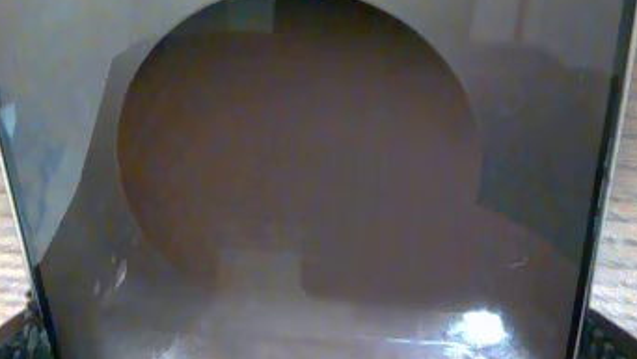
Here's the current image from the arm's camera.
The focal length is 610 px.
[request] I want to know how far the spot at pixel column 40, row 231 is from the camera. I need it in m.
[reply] Estimated at 0.098 meters.
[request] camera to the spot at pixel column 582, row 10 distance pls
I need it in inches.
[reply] Close to 3.5 inches.
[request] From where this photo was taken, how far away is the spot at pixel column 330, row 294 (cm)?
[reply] The camera is 10.0 centimeters from the spot at pixel column 330, row 294.
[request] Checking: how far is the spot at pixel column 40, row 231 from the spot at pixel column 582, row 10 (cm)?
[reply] It comes to 9.1 centimeters.
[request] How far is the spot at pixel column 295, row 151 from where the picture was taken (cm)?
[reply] About 9.3 centimeters from the camera.
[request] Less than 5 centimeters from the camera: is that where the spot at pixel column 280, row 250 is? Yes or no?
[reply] no
